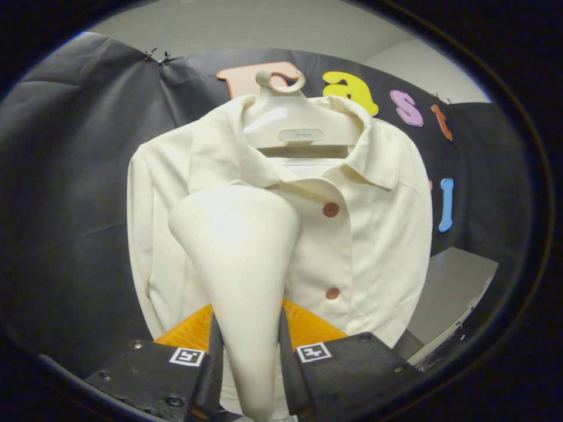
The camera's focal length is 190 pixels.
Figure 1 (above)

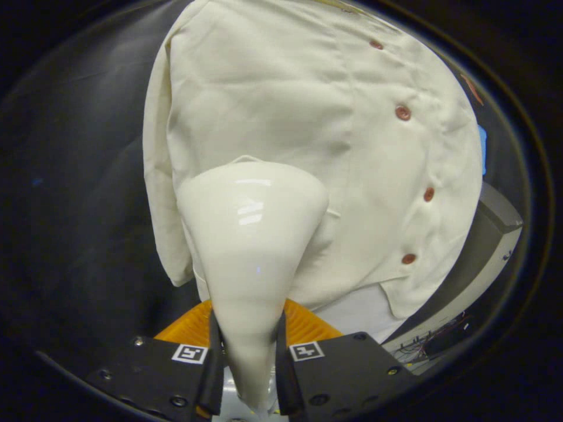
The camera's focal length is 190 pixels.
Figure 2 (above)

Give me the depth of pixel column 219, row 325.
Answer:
9.0 centimetres
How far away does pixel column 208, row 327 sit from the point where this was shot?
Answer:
8.3 centimetres
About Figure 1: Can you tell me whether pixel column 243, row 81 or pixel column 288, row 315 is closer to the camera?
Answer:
Pixel column 288, row 315
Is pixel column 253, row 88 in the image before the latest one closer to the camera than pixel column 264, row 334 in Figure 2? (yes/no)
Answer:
No
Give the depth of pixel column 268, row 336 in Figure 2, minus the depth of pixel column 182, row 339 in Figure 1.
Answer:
2.5 centimetres
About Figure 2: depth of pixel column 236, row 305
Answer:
8.9 centimetres
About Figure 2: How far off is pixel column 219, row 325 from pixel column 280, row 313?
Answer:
3.9 centimetres
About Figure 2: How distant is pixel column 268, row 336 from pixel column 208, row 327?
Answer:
3.7 centimetres
